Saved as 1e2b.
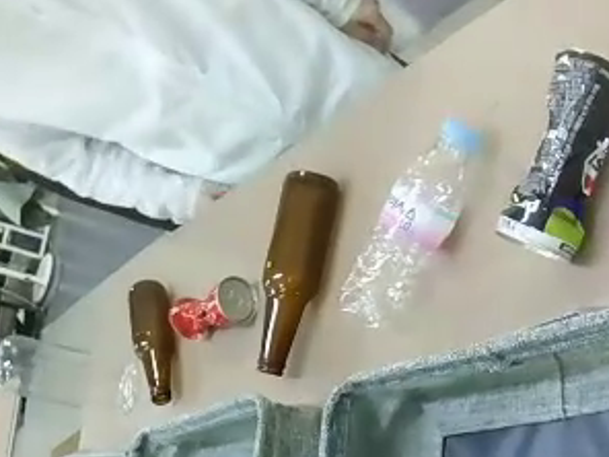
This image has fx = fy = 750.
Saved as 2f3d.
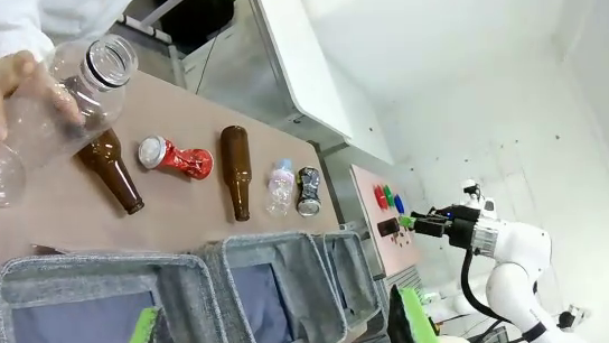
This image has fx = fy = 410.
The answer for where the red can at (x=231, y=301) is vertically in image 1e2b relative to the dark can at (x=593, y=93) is down.
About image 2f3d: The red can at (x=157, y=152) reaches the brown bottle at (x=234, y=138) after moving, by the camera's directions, 0.098 m right, 0.049 m up and 0.204 m forward.
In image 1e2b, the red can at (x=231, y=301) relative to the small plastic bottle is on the left.
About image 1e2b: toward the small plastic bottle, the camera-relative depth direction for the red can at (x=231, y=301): closer
